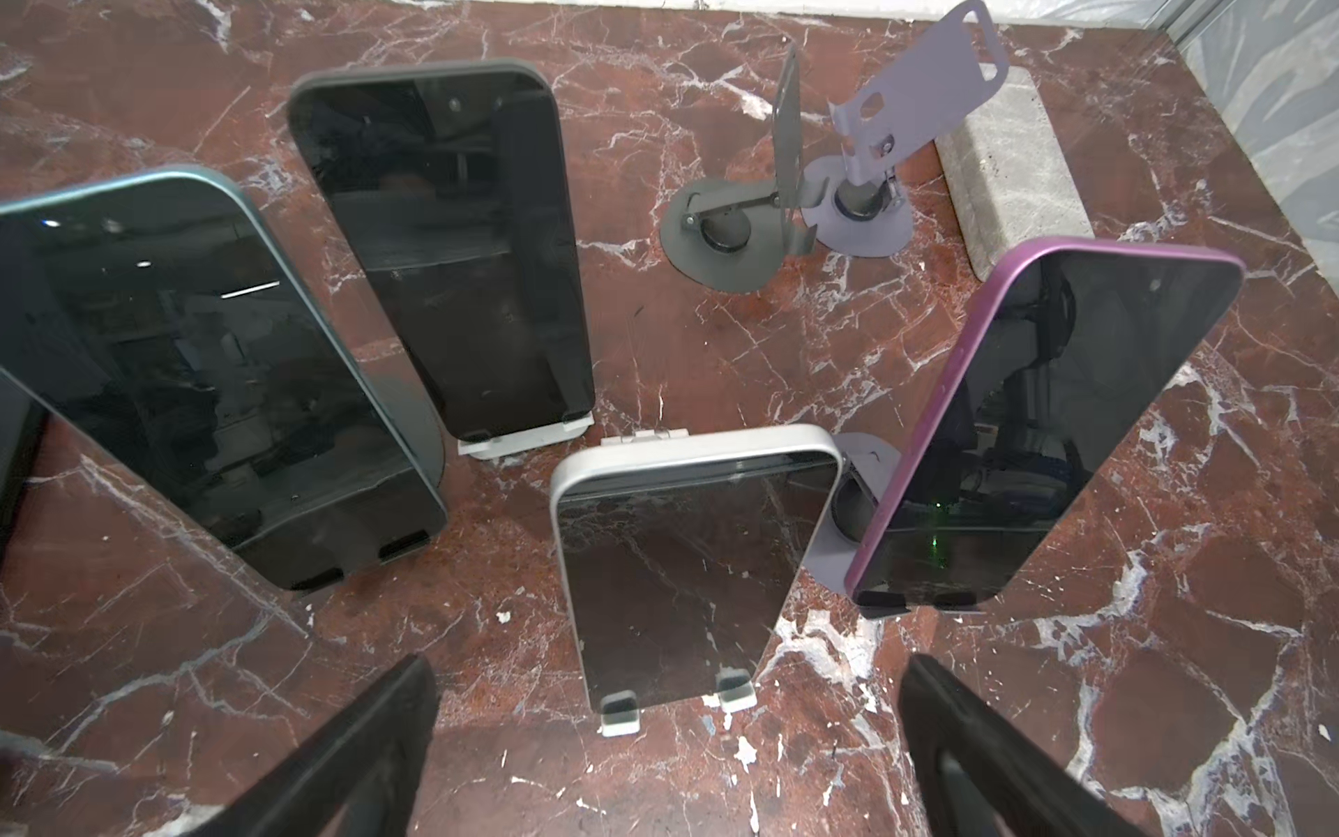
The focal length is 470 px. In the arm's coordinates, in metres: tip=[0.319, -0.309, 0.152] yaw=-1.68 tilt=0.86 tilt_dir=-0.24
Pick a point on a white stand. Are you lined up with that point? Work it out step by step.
White stand: pixel (622, 714)
Where the gripper would land if lowered vertically: (637, 656)
Error right in the image ≈ -0.001 m
Error up in the image ≈ -0.023 m
Image right, in the arm's axes = (cos(yaw), sin(yaw)) = (cos(-1.68), sin(-1.68)) = (-0.109, -0.994)
Image up, in the arm's axes = (-sin(yaw), cos(yaw)) = (0.994, -0.109)
Move = error right · image right + error up · image up = -0.001 · (-0.109, -0.994) + (-0.023) · (0.994, -0.109) = (-0.023, 0.004) m
New position = tip + move = (0.319, -0.309) + (-0.023, 0.004) = (0.296, -0.305) m
Length of the move = √((-0.023)² + 0.004²) = 0.023 m
Lined up (within 0.02 m)? 0.023 ≥ 0.02, so no
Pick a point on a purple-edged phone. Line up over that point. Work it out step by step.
Purple-edged phone: pixel (1042, 428)
Where the gripper would land if lowered vertically: (637, 656)
Error right in the image ≈ 0.124 m
Error up in the image ≈ 0.063 m
Image right, in the arm's axes = (cos(yaw), sin(yaw)) = (cos(-1.68), sin(-1.68)) = (-0.109, -0.994)
Image up, in the arm's axes = (-sin(yaw), cos(yaw)) = (0.994, -0.109)
Move = error right · image right + error up · image up = 0.124 · (-0.109, -0.994) + 0.063 · (0.994, -0.109) = (0.049, -0.130) m
New position = tip + move = (0.319, -0.309) + (0.049, -0.130) = (0.368, -0.439) m
Length of the move = √(0.049² + (-0.130)²) = 0.139 m
Lined up to begin with (within 0.02 m)? 0.139 ≥ 0.02, so no
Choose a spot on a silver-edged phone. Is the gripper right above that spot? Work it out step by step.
Silver-edged phone: pixel (688, 565)
Where the gripper would land if lowered vertically: (637, 656)
Error right in the image ≈ 0.009 m
Error up in the image ≈ 0.024 m
Image right, in the arm's axes = (cos(yaw), sin(yaw)) = (cos(-1.68), sin(-1.68)) = (-0.109, -0.994)
Image up, in the arm's axes = (-sin(yaw), cos(yaw)) = (0.994, -0.109)
Move = error right · image right + error up · image up = 0.009 · (-0.109, -0.994) + 0.024 · (0.994, -0.109) = (0.023, -0.012) m
New position = tip + move = (0.319, -0.309) + (0.023, -0.012) = (0.342, -0.321) m
Length of the move = √(0.023² + (-0.012)²) = 0.026 m
Lined up (within 0.02 m)? 0.026 ≥ 0.02, so no
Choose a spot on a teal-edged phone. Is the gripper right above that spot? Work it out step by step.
Teal-edged phone: pixel (203, 376)
Where the gripper would land if lowered vertically: (637, 656)
Error right in the image ≈ -0.134 m
Error up in the image ≈ 0.075 m
Image right, in the arm's axes = (cos(yaw), sin(yaw)) = (cos(-1.68), sin(-1.68)) = (-0.109, -0.994)
Image up, in the arm's axes = (-sin(yaw), cos(yaw)) = (0.994, -0.109)
Move = error right · image right + error up · image up = -0.134 · (-0.109, -0.994) + 0.075 · (0.994, -0.109) = (0.089, 0.125) m
New position = tip + move = (0.319, -0.309) + (0.089, 0.125) = (0.408, -0.184) m
Length of the move = √(0.089² + 0.125²) = 0.153 m
Lined up (within 0.02 m)? 0.153 ≥ 0.02, so no
